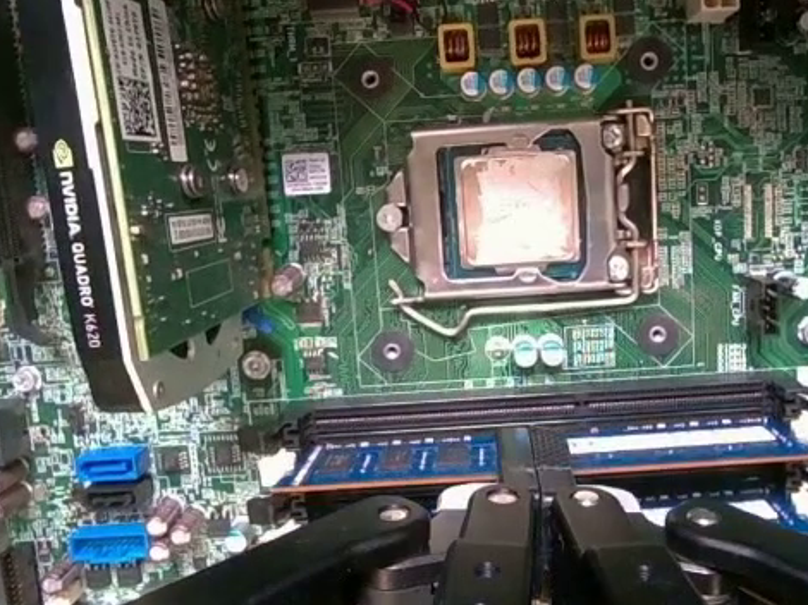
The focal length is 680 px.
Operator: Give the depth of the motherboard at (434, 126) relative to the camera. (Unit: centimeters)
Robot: 18.4
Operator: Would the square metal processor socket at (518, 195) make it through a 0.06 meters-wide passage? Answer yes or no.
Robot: yes
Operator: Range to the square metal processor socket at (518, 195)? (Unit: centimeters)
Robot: 18.3
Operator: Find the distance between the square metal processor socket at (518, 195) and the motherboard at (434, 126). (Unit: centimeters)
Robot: 2.9
